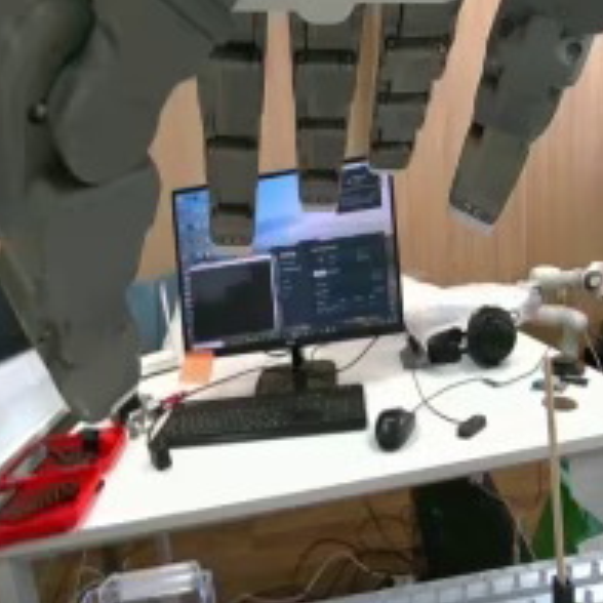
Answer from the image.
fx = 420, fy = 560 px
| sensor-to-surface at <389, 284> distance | 0.99 metres |
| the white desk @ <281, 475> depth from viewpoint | 0.71 metres |
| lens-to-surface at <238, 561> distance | 1.63 metres |
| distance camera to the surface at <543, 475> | 1.86 metres |
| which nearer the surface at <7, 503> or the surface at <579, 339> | the surface at <7, 503> |
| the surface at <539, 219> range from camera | 2.60 metres |
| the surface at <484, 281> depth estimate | 2.54 metres |
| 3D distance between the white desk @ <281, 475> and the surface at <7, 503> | 0.47 metres |
